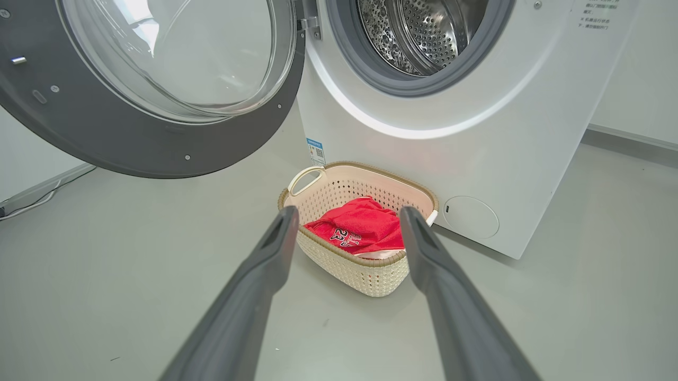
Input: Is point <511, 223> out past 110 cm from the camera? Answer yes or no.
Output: No
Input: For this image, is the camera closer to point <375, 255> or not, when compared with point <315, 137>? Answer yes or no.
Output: Yes
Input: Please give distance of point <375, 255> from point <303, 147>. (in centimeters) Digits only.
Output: 61.2
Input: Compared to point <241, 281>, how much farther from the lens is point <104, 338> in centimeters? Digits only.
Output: 40.5
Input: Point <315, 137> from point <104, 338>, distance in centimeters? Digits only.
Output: 62.4
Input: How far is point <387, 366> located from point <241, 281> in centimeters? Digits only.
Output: 41.5
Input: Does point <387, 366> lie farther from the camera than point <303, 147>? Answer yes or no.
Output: No
